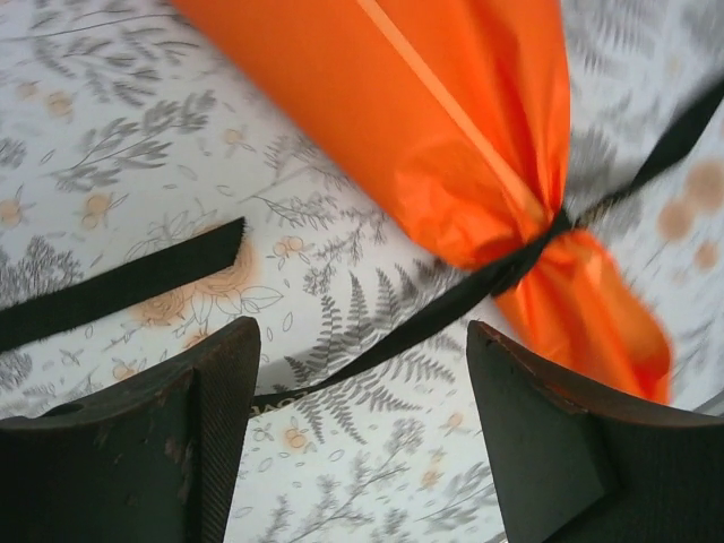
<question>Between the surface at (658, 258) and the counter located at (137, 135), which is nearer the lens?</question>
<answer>counter located at (137, 135)</answer>
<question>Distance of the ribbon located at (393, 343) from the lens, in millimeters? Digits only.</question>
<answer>291</answer>
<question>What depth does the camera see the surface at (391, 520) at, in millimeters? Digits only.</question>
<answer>293</answer>
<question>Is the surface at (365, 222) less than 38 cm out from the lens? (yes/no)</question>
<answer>yes</answer>
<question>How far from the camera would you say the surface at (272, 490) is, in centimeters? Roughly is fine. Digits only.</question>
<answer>28</answer>
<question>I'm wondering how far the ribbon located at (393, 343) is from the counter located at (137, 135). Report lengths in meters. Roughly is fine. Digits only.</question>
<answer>0.21</answer>
